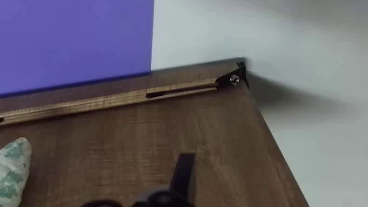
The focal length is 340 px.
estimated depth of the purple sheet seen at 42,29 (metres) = 0.42
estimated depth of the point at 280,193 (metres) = 0.29
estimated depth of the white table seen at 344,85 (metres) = 0.48
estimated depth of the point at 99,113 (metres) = 0.41
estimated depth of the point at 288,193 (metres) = 0.29
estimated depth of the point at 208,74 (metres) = 0.42
